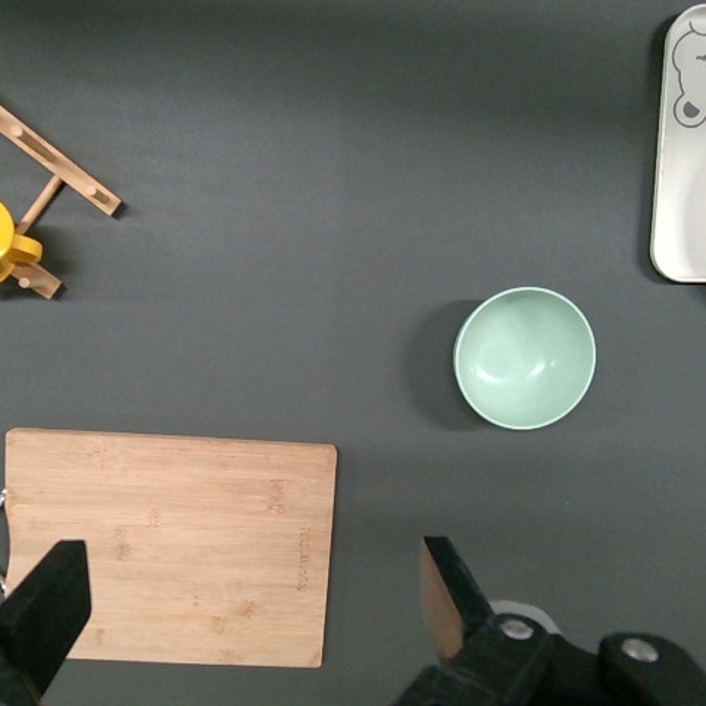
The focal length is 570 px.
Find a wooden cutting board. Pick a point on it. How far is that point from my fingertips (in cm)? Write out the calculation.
Where the fingertips would meet: at (257, 574), depth ≈ 16.4 cm
Wooden cutting board: at (205, 533), depth ≈ 58.3 cm
Ahead = object depth - fingertip depth = 58.3 - 16.4 = 41.9 cm
Right of the fingertips ≈ -7.9 cm
Down from the fingertips ≈ 11.6 cm
Straight-line distance = √(ahead² + right² + down²) = √(41.9² + (-7.9)² + 11.6²) = 44.2 cm
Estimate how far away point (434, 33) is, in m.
0.56
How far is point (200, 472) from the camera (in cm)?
57.6
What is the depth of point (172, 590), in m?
0.59
